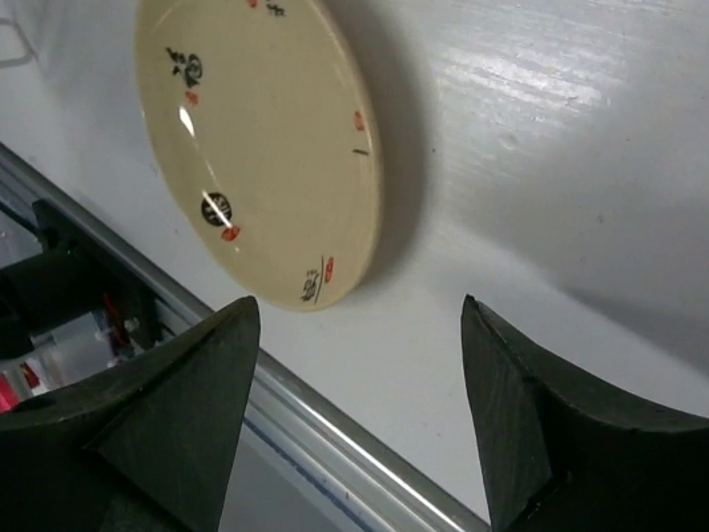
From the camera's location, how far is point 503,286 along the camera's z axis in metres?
0.169

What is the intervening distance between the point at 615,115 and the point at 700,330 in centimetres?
6.0

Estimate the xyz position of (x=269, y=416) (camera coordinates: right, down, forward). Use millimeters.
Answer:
(-54, 96, 340)

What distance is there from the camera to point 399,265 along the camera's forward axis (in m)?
0.200

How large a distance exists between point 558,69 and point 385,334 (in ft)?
0.427

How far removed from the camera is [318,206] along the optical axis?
21.9cm

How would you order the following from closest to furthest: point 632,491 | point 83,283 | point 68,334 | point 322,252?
1. point 632,491
2. point 322,252
3. point 83,283
4. point 68,334

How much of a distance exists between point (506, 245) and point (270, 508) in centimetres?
33.6

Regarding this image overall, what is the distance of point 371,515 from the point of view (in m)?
0.298

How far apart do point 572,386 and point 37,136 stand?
1.598ft

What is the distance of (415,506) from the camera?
0.856 ft

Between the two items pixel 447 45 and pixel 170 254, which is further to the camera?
pixel 170 254

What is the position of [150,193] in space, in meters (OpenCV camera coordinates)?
(-0.128, -0.046, 0.334)

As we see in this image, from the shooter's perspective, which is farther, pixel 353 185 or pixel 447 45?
pixel 353 185

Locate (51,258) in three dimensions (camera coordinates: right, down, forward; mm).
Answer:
(-246, -6, 432)

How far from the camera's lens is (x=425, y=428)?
233mm

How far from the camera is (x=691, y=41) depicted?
107mm

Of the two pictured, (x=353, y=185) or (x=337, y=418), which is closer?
(x=353, y=185)

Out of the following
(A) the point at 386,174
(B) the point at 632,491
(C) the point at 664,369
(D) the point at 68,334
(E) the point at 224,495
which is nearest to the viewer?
(B) the point at 632,491

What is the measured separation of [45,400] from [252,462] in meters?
0.341

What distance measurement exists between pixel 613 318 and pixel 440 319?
65 millimetres

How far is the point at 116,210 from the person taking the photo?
0.389 m

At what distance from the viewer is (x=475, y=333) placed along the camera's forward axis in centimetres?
12.3
